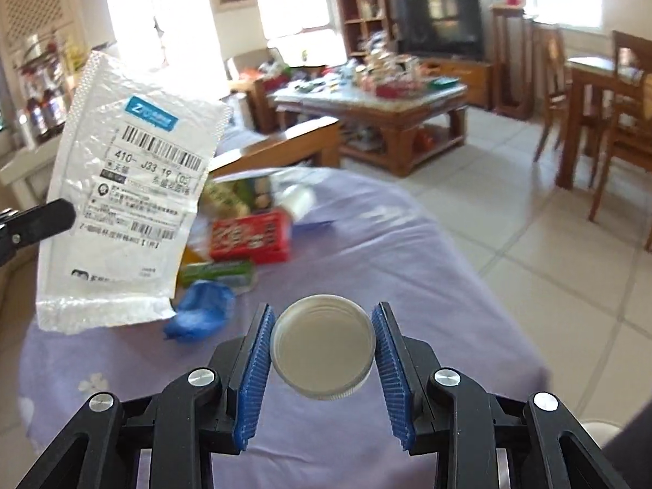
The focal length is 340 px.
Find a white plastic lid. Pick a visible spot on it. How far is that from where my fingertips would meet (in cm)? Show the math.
Where the fingertips would meet: pixel (322, 328), depth ~ 12.9 cm
White plastic lid: pixel (322, 347), depth ~ 10.4 cm
Forward = object depth - fingertip depth = 10.4 - 12.9 = -2.5 cm
Right of the fingertips ~ 0.0 cm
Down from the fingertips ~ -0.1 cm
Straight-line distance = sqrt(forward**2 + right**2 + down**2) = sqrt((-2.5)**2 + 0.0**2 + (-0.1)**2) = 2.5 cm
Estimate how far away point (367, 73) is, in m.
2.30
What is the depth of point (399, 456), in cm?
18.4
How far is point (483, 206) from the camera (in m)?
1.62
